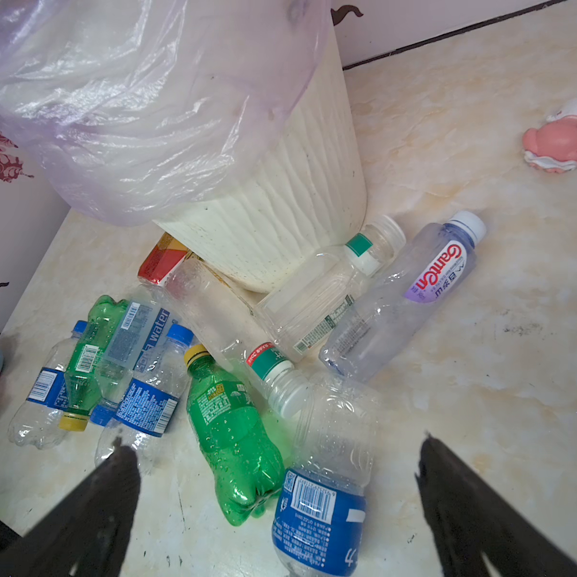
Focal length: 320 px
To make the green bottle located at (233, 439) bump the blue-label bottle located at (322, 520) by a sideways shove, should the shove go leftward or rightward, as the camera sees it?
Rightward
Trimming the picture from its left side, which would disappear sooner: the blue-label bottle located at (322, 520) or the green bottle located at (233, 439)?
The green bottle
